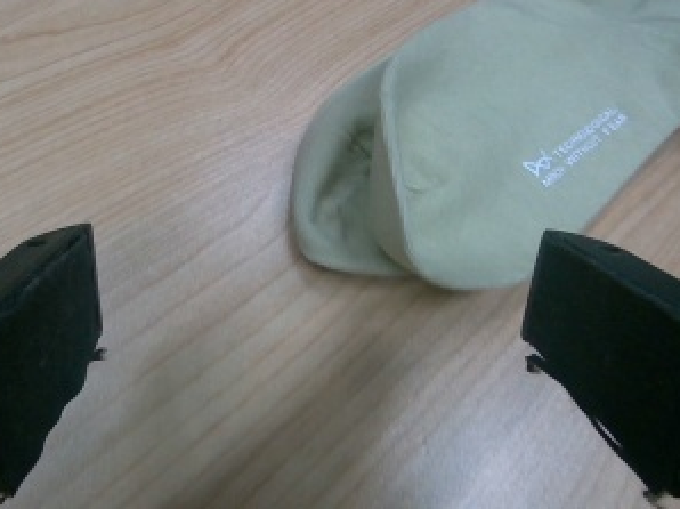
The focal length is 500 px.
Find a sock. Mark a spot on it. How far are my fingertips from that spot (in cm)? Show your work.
Where the fingertips would meet: pixel (309, 268), depth ≈ 11.4 cm
Sock: pixel (539, 90), depth ≈ 16.3 cm
Ahead = object depth - fingertip depth = 16.3 - 11.4 = 4.9 cm
Right of the fingertips ≈ 8.1 cm
Down from the fingertips ≈ -5.6 cm
Straight-line distance = sqrt(ahead^2 + right^2 + down^2) = sqrt(4.9^2 + 8.1^2 + (-5.6)^2) = 11.0 cm
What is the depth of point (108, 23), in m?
0.168
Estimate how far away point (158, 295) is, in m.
0.128
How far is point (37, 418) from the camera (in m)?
0.073
